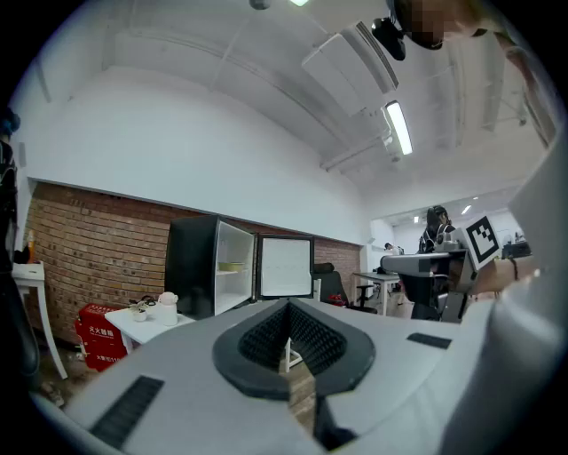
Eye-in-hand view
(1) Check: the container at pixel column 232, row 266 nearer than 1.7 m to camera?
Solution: yes
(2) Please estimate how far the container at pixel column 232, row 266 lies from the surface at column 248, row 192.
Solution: approximately 0.869 m
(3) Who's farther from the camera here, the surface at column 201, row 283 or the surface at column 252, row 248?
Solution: the surface at column 252, row 248
